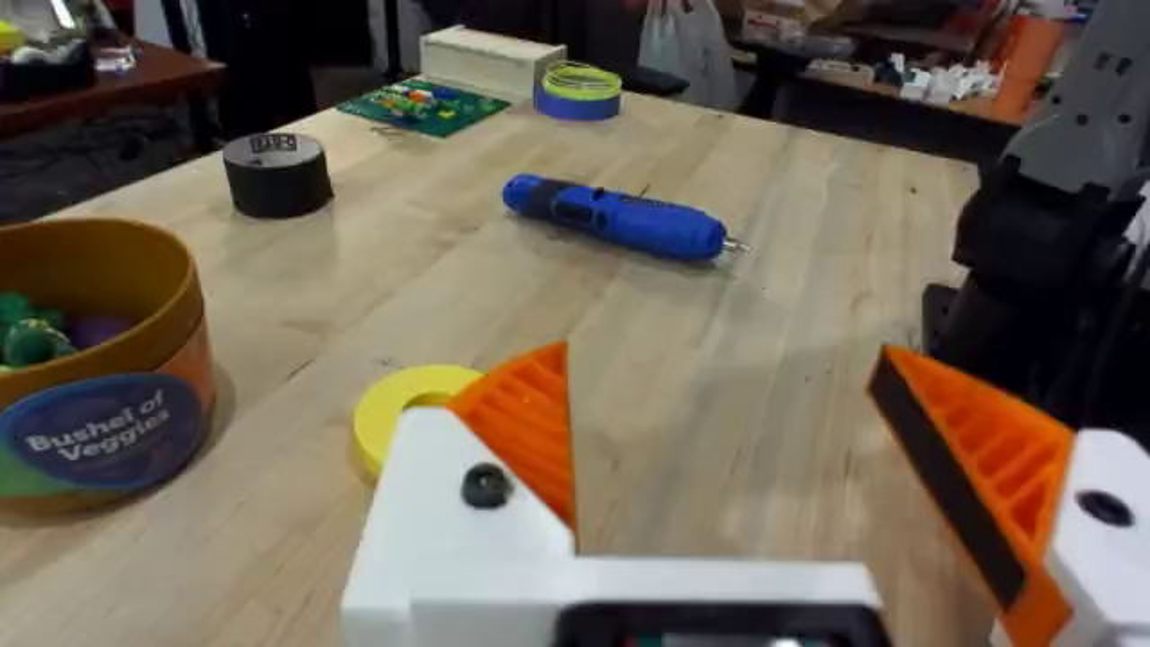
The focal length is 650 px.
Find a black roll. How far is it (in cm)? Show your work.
Pixel: (279, 173)
Endpoints: (229, 184), (326, 164)
Size in pixels = sqrt((326 - 229)^2 + (184 - 164)^2) = 99 px
True size ≈ 8.2 cm
Depth = focal length * true size / size in pixels = 650 * 8.2 / 99 = 53.8 cm
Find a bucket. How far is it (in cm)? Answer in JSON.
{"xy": [99, 351], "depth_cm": 27.2}
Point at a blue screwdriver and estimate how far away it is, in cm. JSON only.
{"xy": [620, 216], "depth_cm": 56.4}
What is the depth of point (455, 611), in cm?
10.1
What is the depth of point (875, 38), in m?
1.753
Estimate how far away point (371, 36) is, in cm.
218.9
